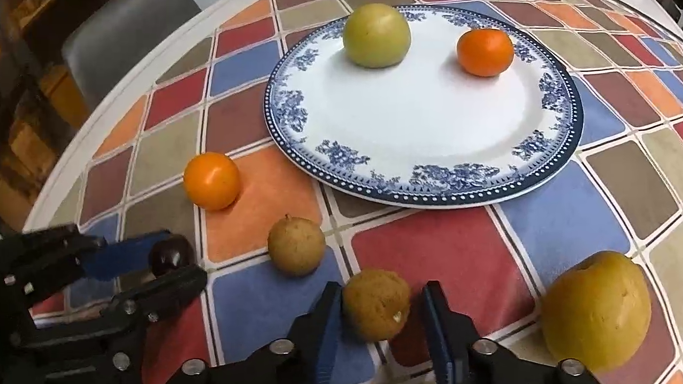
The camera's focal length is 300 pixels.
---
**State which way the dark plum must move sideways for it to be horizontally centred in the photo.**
right

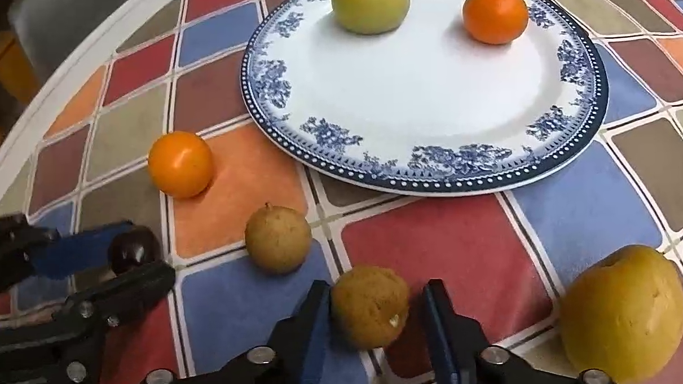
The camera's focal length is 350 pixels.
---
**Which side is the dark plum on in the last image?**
left

